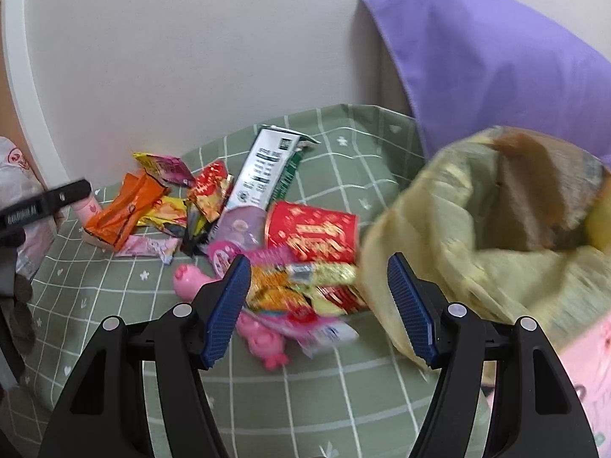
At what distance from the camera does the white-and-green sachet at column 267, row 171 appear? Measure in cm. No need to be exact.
30 cm
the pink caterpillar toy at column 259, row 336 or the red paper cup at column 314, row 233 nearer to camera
The pink caterpillar toy
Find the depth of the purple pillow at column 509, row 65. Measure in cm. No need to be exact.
24 cm
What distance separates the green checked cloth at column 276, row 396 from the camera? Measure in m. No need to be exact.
0.17 m
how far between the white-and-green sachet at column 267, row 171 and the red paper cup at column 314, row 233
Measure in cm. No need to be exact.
10 cm
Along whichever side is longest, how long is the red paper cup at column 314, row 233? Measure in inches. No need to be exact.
3 in
